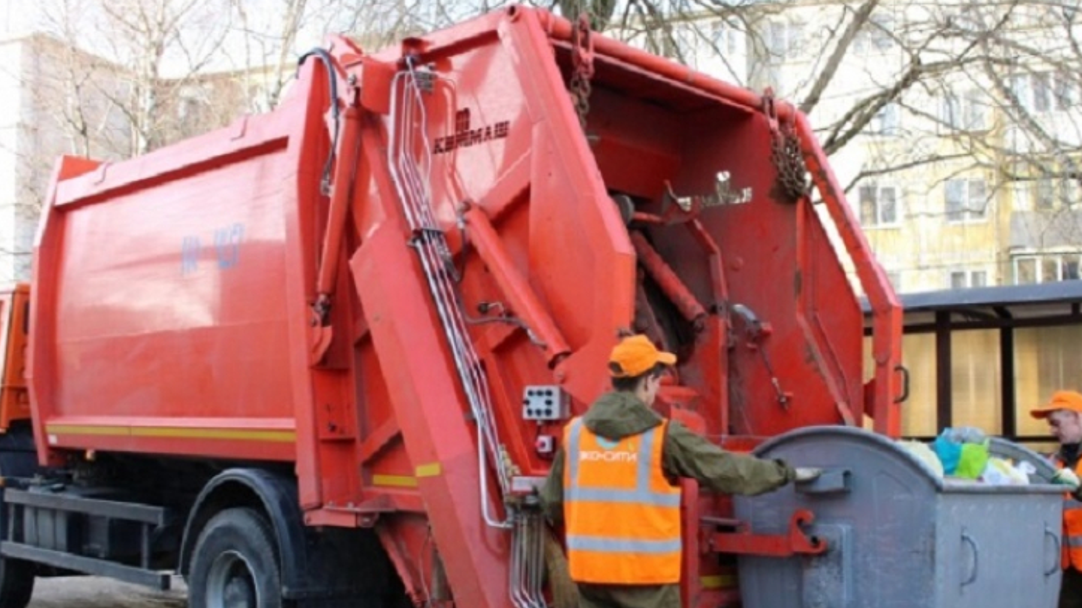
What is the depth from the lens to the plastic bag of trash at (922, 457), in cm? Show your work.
Edges: (901, 440), (944, 477)
Physical span across the view ≈ 19.0 cm
Apparent span = √((944 - 901)² + (477 - 440)²) = 57 px
Focal length ≈ 1250 px
Distance = focal length · physical span / apparent span = 1250 · 19.0 / 57 = 416.7 cm
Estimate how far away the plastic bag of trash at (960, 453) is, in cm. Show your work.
Edges: (931, 447), (988, 447)
Physical span across the view ≈ 21.1 cm
Apparent span = 988 - 931 = 57 px
Distance = focal length · physical span / apparent span = 1250 · 21.1 / 57 = 462.7 cm
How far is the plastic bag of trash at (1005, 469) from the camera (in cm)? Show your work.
Edges: (980, 477), (1029, 477)
Physical span across the view ≈ 18.1 cm
Apparent span = 1029 - 980 = 49 px
Distance = focal length · physical span / apparent span = 1250 · 18.1 / 49 = 461.7 cm
